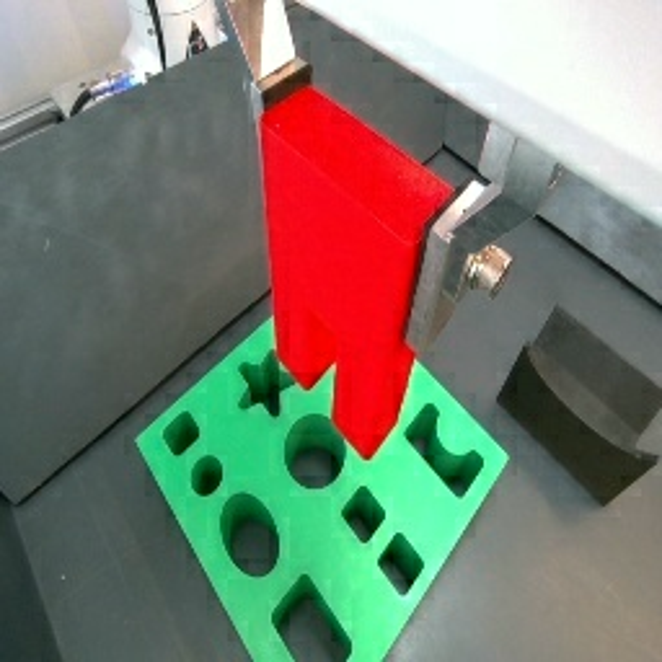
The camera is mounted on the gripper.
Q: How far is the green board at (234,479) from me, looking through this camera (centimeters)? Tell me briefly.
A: It's about 33.1 cm away.
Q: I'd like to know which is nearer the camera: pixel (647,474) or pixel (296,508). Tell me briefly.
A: Pixel (296,508), I think.
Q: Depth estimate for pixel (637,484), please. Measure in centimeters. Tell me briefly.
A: Pixel (637,484) sits about 38.4 cm away.
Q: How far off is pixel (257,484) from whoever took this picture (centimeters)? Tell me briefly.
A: Around 33.0 cm.
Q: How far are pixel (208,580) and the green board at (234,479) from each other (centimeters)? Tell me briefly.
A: Estimated: 7.3 cm.
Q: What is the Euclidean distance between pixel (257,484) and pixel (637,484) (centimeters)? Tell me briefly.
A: About 35.9 cm, straight-line.
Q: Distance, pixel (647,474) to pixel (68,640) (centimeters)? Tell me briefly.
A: Close to 52.9 cm.
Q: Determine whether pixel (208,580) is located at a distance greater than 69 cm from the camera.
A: No.
